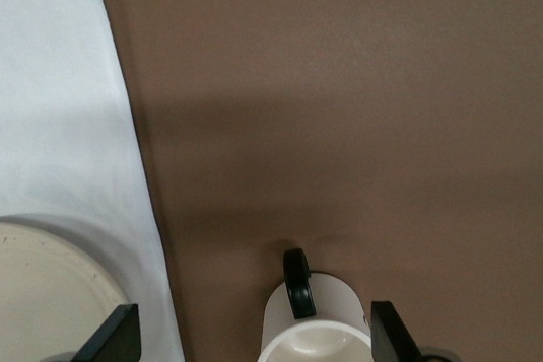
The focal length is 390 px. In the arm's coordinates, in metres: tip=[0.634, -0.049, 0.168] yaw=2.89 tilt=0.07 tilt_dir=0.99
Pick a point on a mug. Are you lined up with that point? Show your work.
Mug: at (315, 353)
Where the gripper would land: (271, 200)
Gap right in the image ≈ 0.037 m
Gap up in the image ≈ -0.143 m
Image right, in the arm's axes = (cos(yaw), sin(yaw)) = (cos(2.89), sin(2.89)) = (-0.969, 0.249)
Image up, in the arm's axes = (-sin(yaw), cos(yaw)) = (-0.249, -0.969)
Move = gap right · image right + gap up · image up = 0.037 · (-0.969, 0.249) + (-0.143) · (-0.249, -0.969) = (0.000, 0.148) m
New position = tip + move = (0.634, -0.049) + (0.000, 0.148) = (0.634, 0.099) m
Length of the move = √(0.000² + 0.148²) = 0.148 m
Lined up (within 0.02 m)? 0.148 ≥ 0.02, so no
